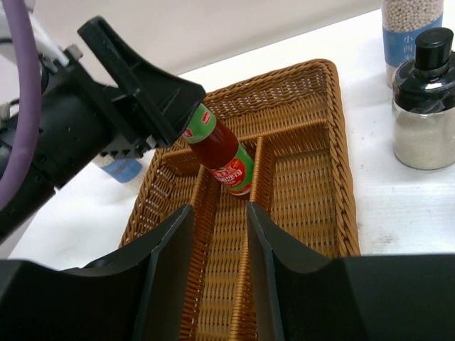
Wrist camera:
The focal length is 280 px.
1. How far must you still advance to be level with the sauce bottle at x=215, y=145? Round it.
around 0.14 meters
